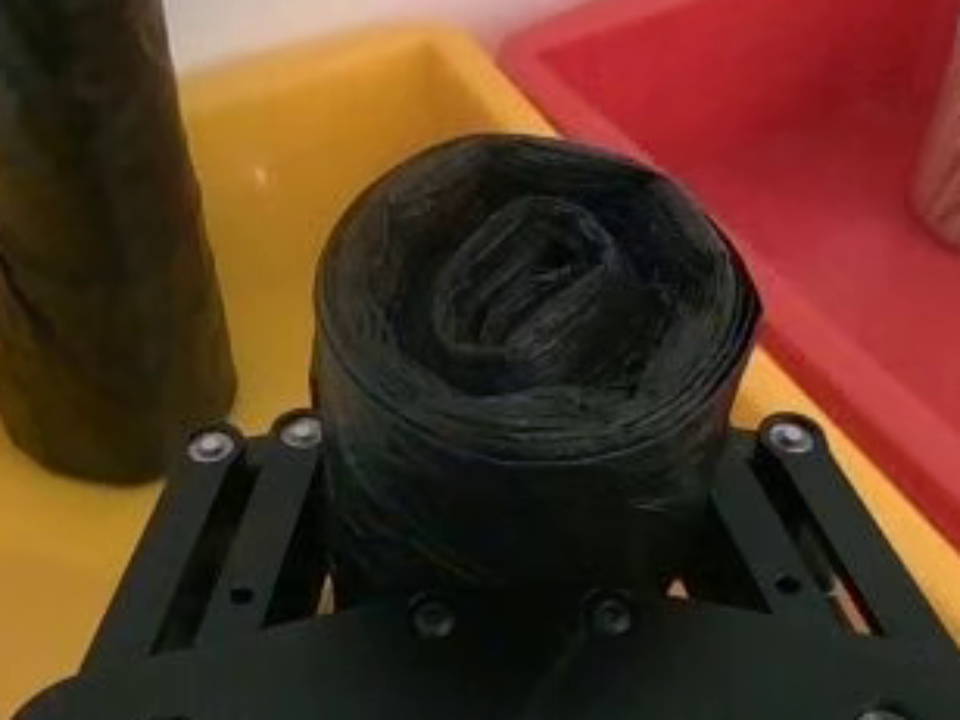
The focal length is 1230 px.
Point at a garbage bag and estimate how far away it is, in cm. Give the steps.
Pixel: (534, 310)
Edges: (526, 139), (544, 587)
Size in the image = sqrt((544 - 526)^2 + (587 - 139)^2) = 448 px
Physical size ≈ 4.9 cm
Distance from the camera = focal length * physical size / size in the image = 1230 * 4.9 / 448 = 13.5 cm
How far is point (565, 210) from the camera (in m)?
0.137
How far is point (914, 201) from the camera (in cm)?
36.9
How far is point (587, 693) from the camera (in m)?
0.112
